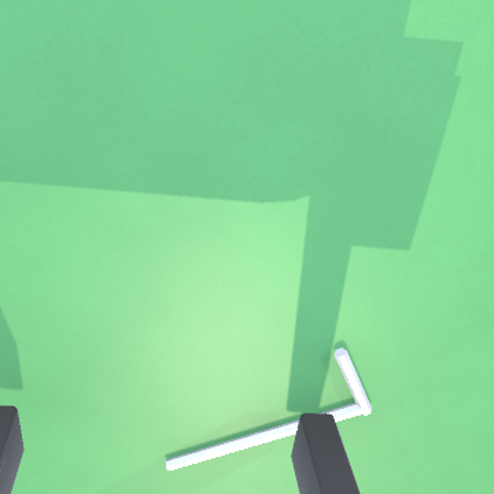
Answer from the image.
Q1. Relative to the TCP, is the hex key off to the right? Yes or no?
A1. Yes.

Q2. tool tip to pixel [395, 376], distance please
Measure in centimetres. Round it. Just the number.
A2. 6

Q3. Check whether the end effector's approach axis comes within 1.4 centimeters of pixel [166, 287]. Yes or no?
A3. No.

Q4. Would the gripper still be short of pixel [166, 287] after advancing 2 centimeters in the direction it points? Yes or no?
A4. No.

